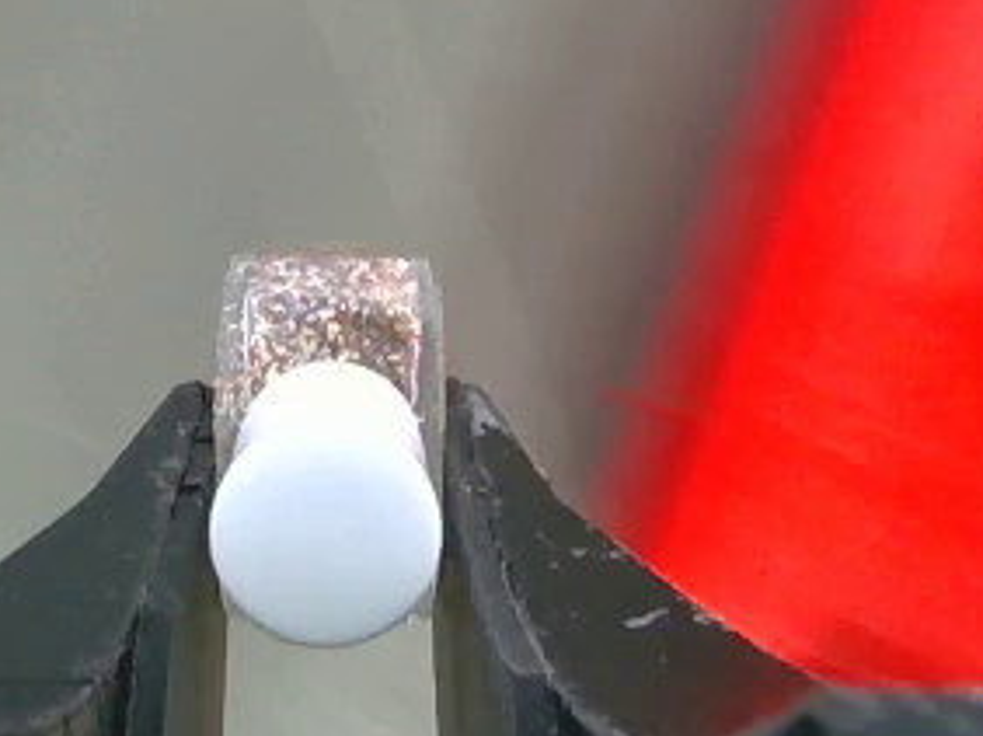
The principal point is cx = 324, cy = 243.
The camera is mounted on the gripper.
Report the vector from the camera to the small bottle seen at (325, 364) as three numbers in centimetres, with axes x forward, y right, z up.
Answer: (12.0, 0.0, -1.1)
